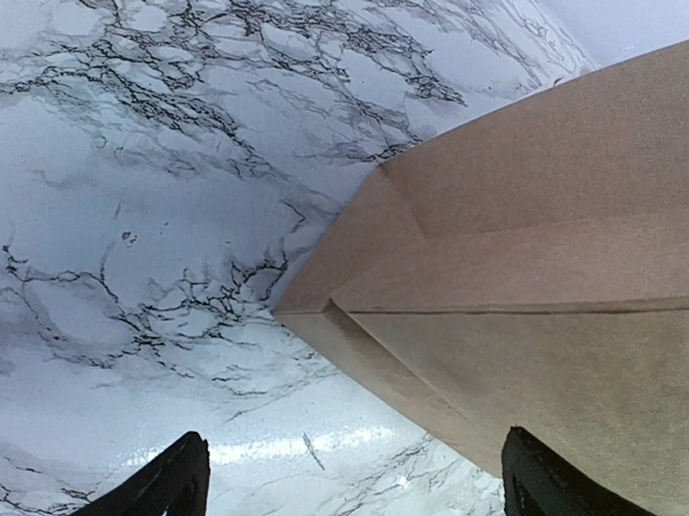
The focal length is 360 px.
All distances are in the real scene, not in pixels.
**Point (313, 289) from point (71, 84), distance?**
0.17 m

**For this image, is point (71, 84) less than 0.3 m away from the camera?**
yes

**Is point (153, 358) less than 0.22 m away from where the picture was taken?**
yes

**Estimate how far from the lens point (313, 289) is.**
0.17 m

**Estimate the camera's range to point (287, 127).**
0.20 m

**What distance is point (127, 462) from the camera at?**
0.14 m

